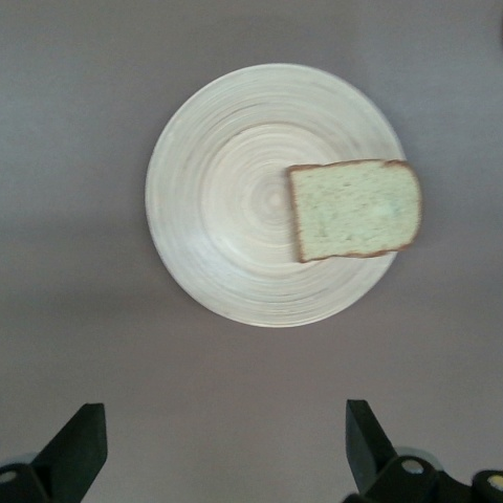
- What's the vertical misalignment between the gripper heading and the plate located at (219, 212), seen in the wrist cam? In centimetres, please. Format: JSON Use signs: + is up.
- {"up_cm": 8.6}
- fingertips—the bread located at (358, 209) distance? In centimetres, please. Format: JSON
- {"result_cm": 34.6}
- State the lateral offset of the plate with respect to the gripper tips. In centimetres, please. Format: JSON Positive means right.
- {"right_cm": -3.2}
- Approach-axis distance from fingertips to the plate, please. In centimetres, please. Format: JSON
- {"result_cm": 34.4}
